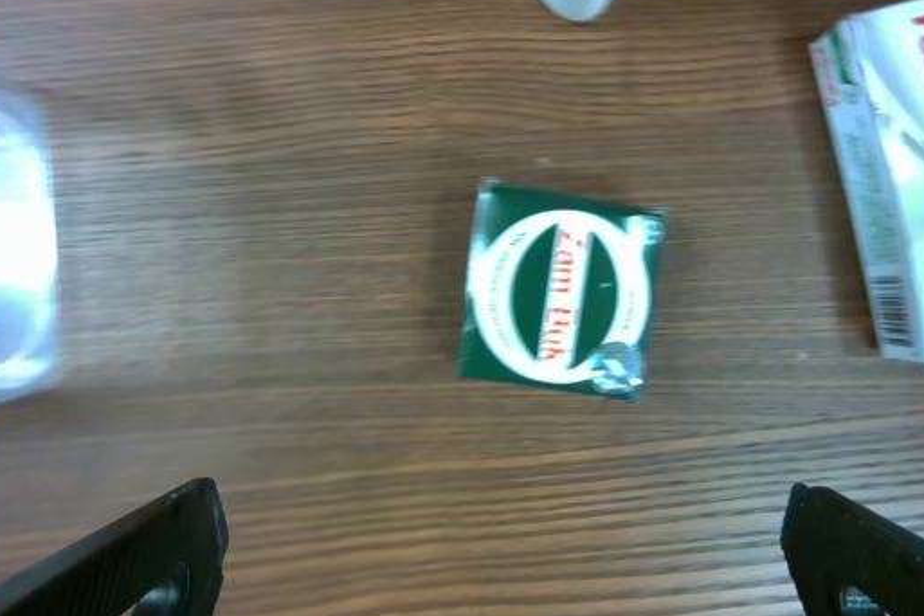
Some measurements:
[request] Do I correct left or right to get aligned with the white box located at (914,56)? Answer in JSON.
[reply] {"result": "right"}
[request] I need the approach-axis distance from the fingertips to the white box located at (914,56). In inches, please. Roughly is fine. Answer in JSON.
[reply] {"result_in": 5}
